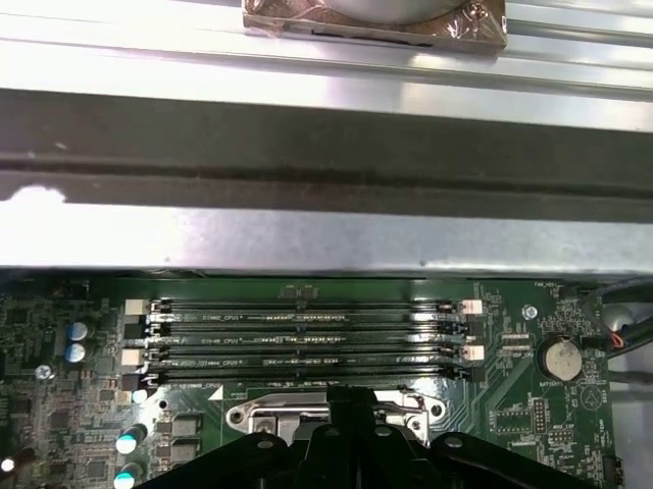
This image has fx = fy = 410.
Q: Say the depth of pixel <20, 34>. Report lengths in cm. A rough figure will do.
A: 21 cm, roughly.
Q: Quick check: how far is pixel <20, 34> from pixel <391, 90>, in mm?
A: Close to 202 mm.
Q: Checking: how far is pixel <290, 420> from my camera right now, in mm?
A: Its depth is about 181 mm.
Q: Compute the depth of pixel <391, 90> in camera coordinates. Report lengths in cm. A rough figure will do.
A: 24 cm from the camera.
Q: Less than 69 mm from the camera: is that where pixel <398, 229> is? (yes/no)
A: Yes.
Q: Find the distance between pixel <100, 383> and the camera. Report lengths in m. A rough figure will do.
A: I'd say 0.18 m.
